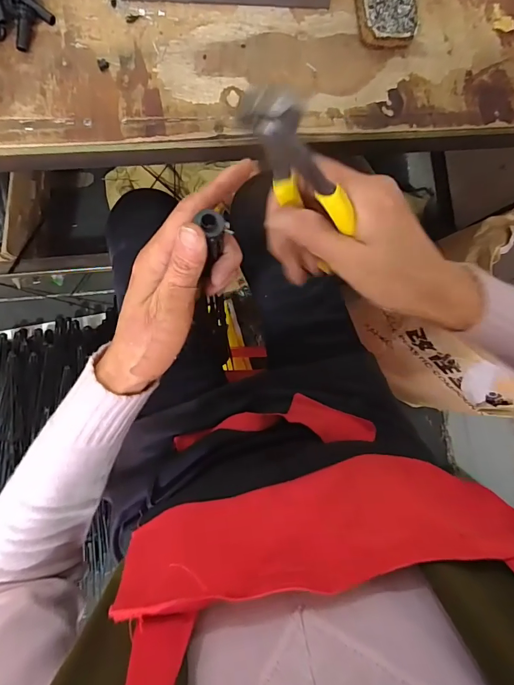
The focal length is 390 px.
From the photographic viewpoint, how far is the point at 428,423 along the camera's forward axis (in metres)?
1.132

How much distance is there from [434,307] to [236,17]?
0.368 m

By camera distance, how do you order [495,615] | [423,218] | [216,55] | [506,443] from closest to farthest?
[495,615]
[216,55]
[506,443]
[423,218]

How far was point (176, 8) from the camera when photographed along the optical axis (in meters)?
0.370

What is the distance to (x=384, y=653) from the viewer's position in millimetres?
195

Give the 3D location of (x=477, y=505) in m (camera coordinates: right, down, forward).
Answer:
(0.129, 0.093, 0.239)

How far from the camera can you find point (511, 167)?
2.565 ft

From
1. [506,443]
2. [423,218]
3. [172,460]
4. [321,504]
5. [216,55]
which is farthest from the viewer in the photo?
[423,218]

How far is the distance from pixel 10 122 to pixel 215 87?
0.659ft

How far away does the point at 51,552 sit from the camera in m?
0.330

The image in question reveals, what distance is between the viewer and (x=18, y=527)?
0.302 meters

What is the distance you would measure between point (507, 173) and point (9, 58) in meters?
0.893

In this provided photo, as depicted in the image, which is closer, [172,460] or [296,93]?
[296,93]

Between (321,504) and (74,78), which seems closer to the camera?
(321,504)

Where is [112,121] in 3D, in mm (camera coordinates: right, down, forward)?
(-142, -221, 365)

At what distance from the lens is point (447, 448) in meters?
1.146

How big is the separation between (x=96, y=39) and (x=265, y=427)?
43.9cm

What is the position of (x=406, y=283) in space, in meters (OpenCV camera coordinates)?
(0.094, -0.039, 0.243)

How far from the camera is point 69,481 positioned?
0.996ft

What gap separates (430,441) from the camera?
44.54 inches

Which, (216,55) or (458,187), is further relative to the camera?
(458,187)

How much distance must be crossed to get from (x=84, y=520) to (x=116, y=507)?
152 mm

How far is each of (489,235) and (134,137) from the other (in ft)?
1.717
